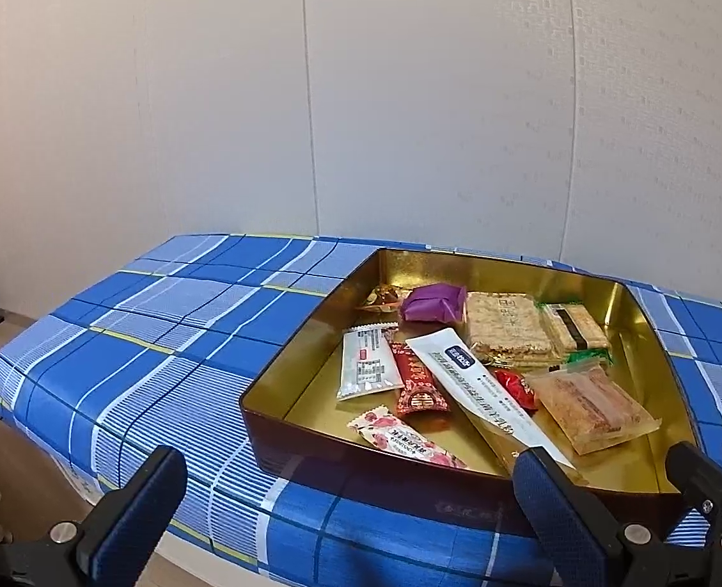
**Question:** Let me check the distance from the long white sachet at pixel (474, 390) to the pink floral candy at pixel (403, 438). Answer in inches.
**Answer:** roughly 2.6 inches

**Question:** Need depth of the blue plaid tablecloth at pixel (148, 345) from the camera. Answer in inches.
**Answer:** roughly 14.2 inches

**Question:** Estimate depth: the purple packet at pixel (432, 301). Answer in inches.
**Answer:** roughly 14.4 inches

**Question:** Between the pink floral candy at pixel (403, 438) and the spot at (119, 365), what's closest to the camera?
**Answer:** the pink floral candy at pixel (403, 438)

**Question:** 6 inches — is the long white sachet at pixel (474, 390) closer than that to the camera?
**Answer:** no

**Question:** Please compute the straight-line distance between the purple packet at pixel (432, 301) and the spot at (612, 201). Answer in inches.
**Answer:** roughly 13.7 inches

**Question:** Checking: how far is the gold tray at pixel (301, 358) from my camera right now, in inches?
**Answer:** roughly 11.3 inches

